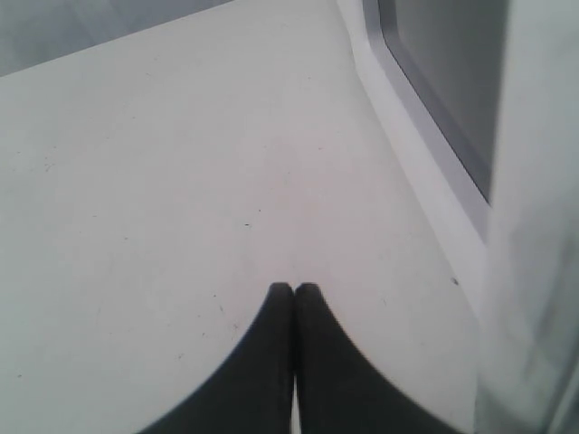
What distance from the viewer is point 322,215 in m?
0.337

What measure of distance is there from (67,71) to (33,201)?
27.3cm

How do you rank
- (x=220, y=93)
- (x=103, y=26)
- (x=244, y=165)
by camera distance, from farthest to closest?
(x=103, y=26) → (x=220, y=93) → (x=244, y=165)

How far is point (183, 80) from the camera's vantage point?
1.795ft

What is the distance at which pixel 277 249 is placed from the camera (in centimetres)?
32.4

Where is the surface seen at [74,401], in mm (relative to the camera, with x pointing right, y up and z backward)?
(-129, -124, -271)

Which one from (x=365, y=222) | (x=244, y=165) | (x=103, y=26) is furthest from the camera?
(x=103, y=26)

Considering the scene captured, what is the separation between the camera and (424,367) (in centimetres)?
23.4

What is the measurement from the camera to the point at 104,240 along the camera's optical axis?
377 mm

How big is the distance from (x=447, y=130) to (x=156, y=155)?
29.0 cm

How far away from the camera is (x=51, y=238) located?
396 millimetres

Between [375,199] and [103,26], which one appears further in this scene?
[103,26]

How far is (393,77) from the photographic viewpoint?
0.344 m

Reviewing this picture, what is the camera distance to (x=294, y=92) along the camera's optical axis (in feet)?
1.539

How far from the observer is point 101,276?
34.8 centimetres

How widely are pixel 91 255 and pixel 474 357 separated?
29.3cm

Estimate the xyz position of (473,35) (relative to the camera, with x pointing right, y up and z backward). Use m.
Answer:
(0.085, 0.074, -0.206)

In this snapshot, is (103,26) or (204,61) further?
(103,26)

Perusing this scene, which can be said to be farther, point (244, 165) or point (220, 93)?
point (220, 93)

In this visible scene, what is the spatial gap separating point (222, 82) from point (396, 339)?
0.372 meters

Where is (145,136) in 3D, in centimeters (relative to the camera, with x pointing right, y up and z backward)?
(-15.3, 6.5, -47.8)

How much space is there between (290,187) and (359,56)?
0.137 m

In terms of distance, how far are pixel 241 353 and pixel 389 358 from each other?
182 mm
